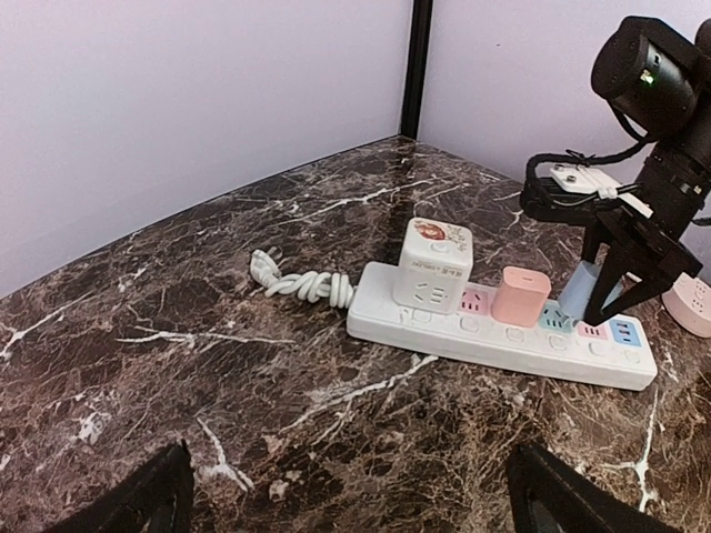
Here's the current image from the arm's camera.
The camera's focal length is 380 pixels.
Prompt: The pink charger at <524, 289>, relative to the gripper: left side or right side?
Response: Right

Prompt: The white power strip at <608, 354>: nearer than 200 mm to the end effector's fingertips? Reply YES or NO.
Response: NO

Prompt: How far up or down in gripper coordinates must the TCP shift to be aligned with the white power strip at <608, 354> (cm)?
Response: Down: 9.8 cm

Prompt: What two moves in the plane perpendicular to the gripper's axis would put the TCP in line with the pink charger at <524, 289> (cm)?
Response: Right: 14.0 cm and down: 4.4 cm

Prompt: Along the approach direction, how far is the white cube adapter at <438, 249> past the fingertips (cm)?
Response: Roughly 20.6 cm

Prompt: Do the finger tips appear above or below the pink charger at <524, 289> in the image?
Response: Below

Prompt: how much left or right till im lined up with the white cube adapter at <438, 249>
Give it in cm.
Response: Right: 6.7 cm

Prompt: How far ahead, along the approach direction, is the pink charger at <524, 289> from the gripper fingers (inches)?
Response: Roughly 7.5 in

